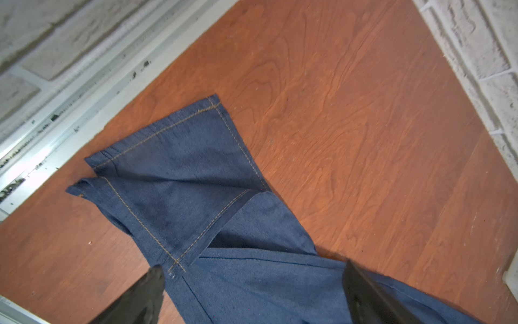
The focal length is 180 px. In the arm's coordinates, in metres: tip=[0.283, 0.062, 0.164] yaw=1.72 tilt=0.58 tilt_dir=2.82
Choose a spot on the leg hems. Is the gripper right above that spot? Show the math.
Leg hems: pixel (157, 140)
Where the gripper would land: (222, 217)
Gap right in the image ~ -0.076 m
Gap up in the image ~ 0.087 m
Image right, in the arm's axes = (cos(yaw), sin(yaw)) = (cos(1.72), sin(1.72)) = (-0.149, 0.989)
Image up, in the arm's axes = (-sin(yaw), cos(yaw)) = (-0.989, -0.149)
Move = gap right * image right + gap up * image up = -0.076 * (-0.149, 0.989) + 0.087 * (-0.989, -0.149) = (-0.075, -0.088) m
Goal = tip + move = (0.283, 0.062) + (-0.075, -0.088) = (0.208, -0.026) m
Distance to move = sqrt((-0.075)**2 + (-0.088)**2) = 0.116 m
Lined up (within 0.02 m)? 0.116 >= 0.02, so no
